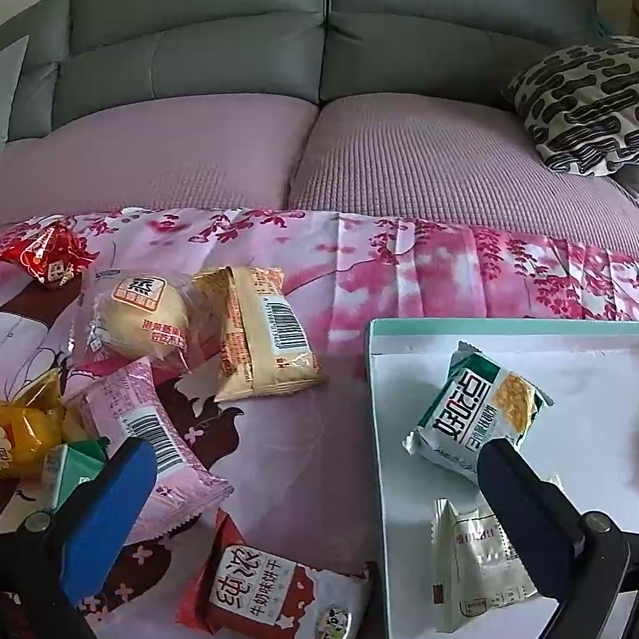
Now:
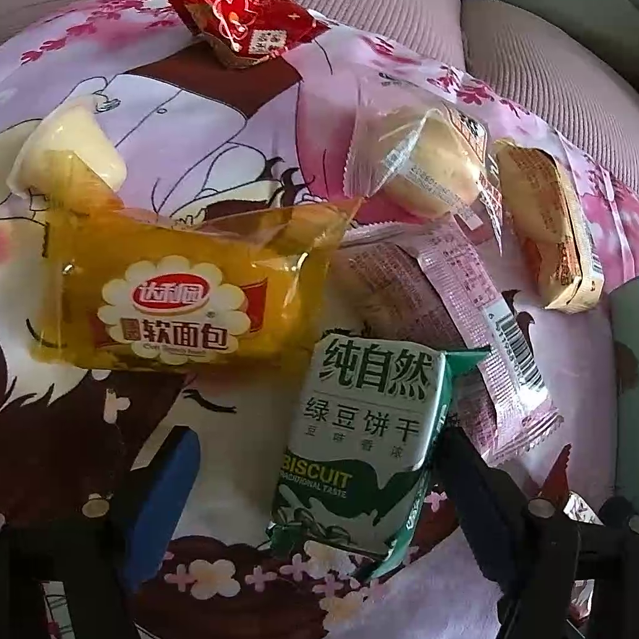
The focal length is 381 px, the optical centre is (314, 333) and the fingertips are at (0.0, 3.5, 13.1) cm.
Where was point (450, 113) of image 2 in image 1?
[119, 289]
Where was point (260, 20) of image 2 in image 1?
[50, 257]
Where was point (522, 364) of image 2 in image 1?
[153, 446]
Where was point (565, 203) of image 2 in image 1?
[237, 305]
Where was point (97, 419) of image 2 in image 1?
out of view
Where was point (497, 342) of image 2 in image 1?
[125, 436]
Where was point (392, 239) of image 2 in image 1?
[90, 386]
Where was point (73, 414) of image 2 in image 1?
out of view
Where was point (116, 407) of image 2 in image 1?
out of view
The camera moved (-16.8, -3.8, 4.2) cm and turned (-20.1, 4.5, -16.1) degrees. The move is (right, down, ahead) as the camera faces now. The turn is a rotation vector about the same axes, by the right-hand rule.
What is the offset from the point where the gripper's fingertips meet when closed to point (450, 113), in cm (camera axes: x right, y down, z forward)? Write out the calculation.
Match in image 1: (119, 289)
Lens distortion: too large to triangulate
Estimated depth ≈ 13.2 cm
Right of the camera ≈ 5.6 cm
Down from the camera ≈ -9.1 cm
Offset = (right, down, depth) - fingertips = (5.6, -9.1, 13.2) - (0.0, 3.5, 13.1) = (5.6, -12.6, 0.1) cm
Would the fingertips close on that exact spot? no
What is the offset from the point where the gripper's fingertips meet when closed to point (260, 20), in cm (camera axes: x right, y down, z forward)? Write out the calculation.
Match in image 1: (50, 257)
Lens distortion: too large to triangulate
Estimated depth ≈ 14.7 cm
Right of the camera ≈ -2.8 cm
Down from the camera ≈ -16.3 cm
Offset = (right, down, depth) - fingertips = (-2.8, -16.3, 14.7) - (0.0, 3.5, 13.1) = (-2.8, -19.8, 1.6) cm
Would the fingertips close on that exact spot? no
